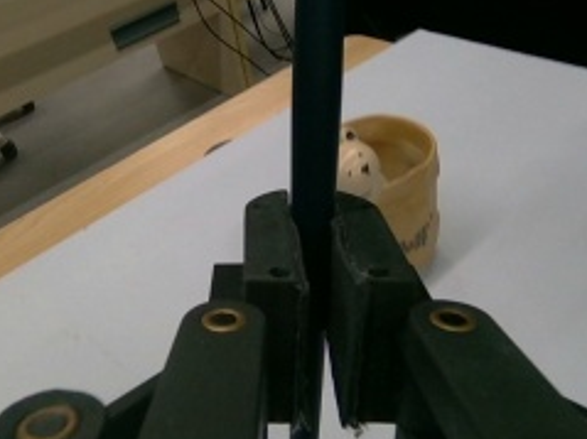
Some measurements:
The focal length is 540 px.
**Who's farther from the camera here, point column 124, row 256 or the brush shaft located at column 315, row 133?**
point column 124, row 256

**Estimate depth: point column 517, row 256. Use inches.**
~12.6 inches

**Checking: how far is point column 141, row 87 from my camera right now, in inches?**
~78.9 inches

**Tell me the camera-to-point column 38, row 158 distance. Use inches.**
~67.9 inches

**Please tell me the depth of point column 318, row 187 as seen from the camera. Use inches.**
~3.5 inches

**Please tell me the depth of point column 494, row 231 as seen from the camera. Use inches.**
~13.3 inches

